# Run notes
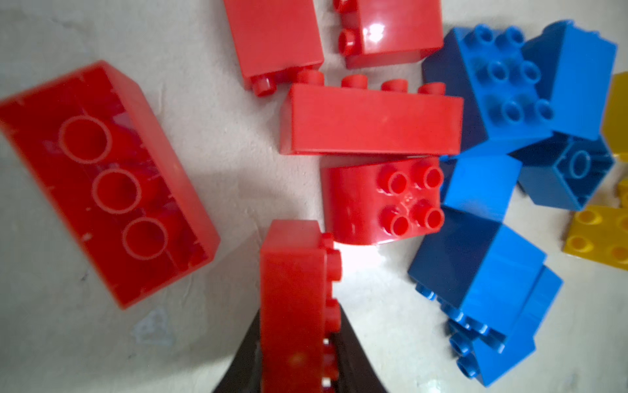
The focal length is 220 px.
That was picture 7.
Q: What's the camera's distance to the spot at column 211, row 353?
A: approximately 0.102 meters
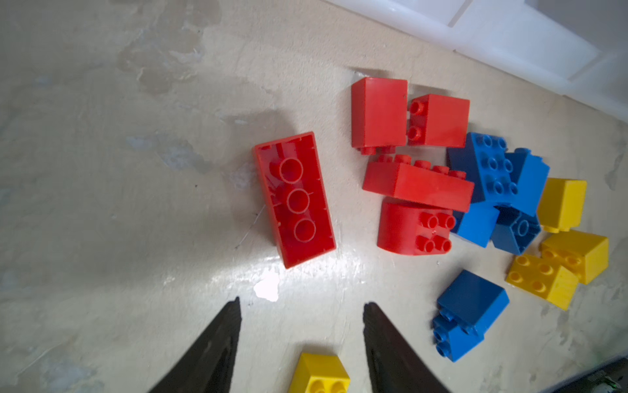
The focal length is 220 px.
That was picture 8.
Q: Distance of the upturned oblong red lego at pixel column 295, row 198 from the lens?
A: approximately 0.122 meters
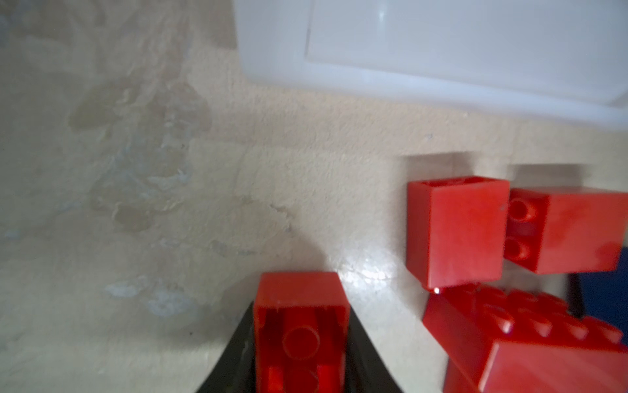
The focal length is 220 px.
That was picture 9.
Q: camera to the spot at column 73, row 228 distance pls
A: approximately 0.085 meters
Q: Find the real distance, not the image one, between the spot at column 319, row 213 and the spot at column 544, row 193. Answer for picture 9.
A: approximately 0.089 meters
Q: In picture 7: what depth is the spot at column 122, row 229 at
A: approximately 0.081 meters
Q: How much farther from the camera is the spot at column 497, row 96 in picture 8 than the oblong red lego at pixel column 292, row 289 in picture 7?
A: 0.125 meters
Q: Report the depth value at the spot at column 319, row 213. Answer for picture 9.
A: approximately 0.093 meters
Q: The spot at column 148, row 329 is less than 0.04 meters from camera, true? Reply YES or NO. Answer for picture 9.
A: NO
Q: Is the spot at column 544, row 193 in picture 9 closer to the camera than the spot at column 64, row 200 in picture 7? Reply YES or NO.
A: NO
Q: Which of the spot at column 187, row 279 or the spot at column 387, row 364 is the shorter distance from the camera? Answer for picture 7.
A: the spot at column 187, row 279
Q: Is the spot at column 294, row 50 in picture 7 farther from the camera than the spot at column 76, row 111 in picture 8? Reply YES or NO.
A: NO
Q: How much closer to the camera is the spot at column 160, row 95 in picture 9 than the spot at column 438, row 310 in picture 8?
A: 0.116 meters
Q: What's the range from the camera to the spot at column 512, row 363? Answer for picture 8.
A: approximately 0.244 meters
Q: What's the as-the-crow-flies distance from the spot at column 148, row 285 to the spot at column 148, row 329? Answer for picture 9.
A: approximately 0.019 meters
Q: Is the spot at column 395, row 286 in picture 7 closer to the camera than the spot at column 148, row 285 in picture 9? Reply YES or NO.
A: NO
